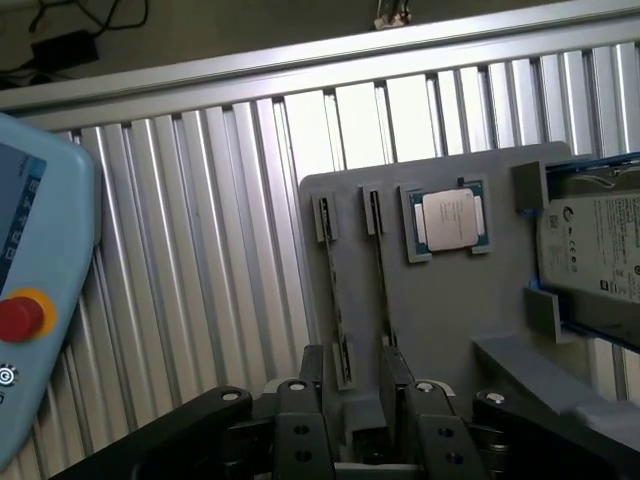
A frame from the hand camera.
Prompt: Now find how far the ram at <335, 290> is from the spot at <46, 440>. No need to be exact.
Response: 11 inches.

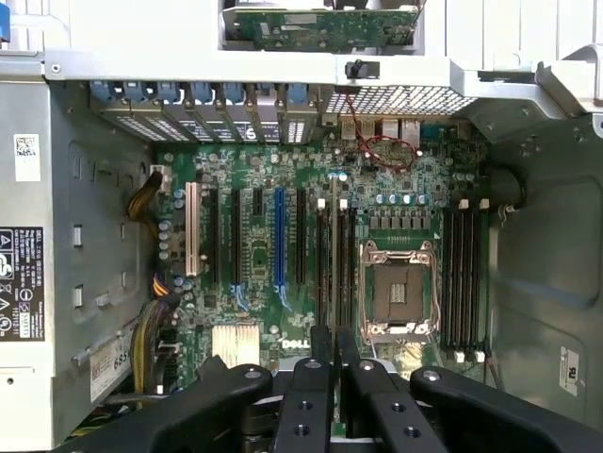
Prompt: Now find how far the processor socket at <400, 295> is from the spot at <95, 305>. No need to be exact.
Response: 10 inches.

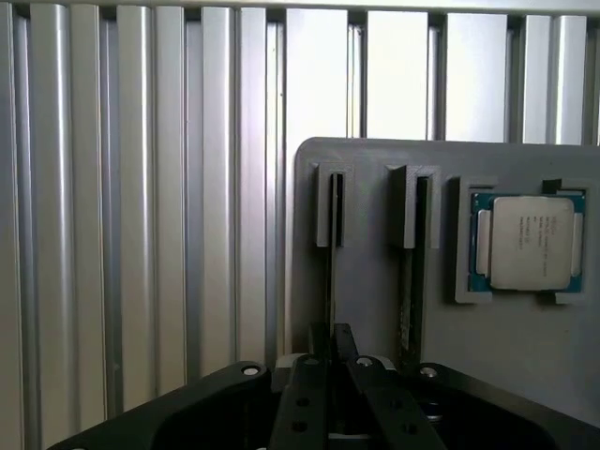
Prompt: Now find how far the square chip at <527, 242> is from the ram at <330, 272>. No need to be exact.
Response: 3 inches.

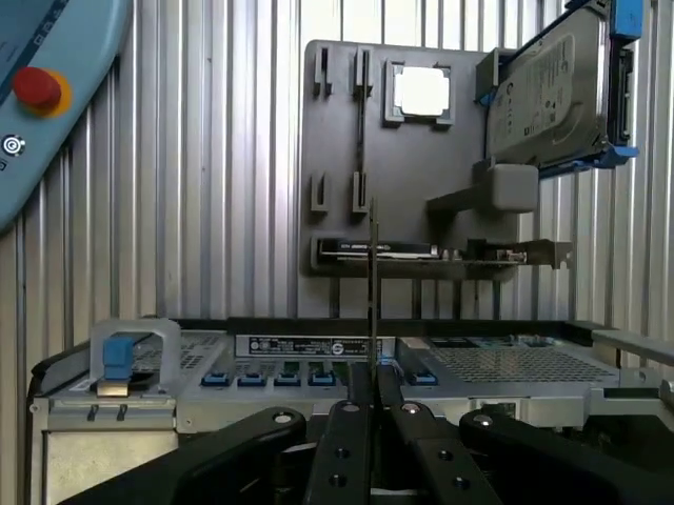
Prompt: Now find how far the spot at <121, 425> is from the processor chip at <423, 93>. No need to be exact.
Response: 13 inches.

